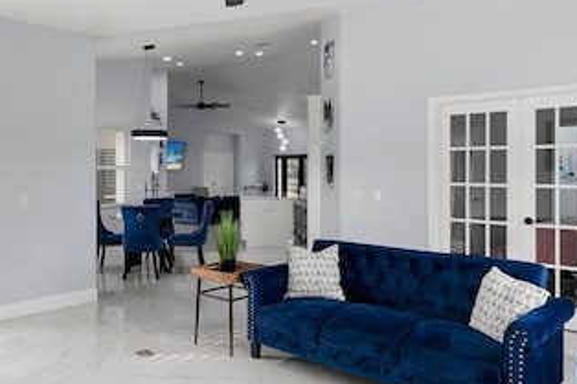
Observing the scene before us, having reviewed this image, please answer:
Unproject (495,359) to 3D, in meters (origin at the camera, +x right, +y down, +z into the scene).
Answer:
(1.04, 0.84, 3.15)

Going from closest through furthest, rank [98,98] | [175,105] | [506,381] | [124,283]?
[506,381]
[124,283]
[98,98]
[175,105]

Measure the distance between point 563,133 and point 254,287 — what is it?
2814 millimetres

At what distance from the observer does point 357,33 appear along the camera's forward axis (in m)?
5.94

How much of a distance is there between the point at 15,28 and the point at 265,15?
96.3 inches

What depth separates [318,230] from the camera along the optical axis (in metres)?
7.16

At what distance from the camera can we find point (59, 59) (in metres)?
5.69

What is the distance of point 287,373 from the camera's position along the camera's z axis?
399cm

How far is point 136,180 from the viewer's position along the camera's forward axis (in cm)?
923

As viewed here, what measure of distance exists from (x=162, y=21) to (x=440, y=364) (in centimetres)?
423

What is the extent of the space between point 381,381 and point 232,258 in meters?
1.47

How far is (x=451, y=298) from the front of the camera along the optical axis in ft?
12.7

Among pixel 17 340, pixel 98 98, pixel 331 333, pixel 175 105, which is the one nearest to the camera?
pixel 331 333

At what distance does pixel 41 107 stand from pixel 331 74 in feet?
9.79

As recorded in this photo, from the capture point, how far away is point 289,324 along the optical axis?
156 inches

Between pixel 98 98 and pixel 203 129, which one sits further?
pixel 203 129

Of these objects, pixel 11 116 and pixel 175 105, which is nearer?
pixel 11 116

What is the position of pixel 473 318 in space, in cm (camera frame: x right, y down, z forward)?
(107, 73, 359)

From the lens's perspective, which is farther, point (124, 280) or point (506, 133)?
point (124, 280)

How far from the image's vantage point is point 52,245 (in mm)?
5709

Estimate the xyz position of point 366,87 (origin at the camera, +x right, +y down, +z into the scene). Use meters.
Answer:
(0.76, -1.05, 5.92)

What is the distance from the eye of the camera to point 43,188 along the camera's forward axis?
5612mm

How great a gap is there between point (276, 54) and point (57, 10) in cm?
552
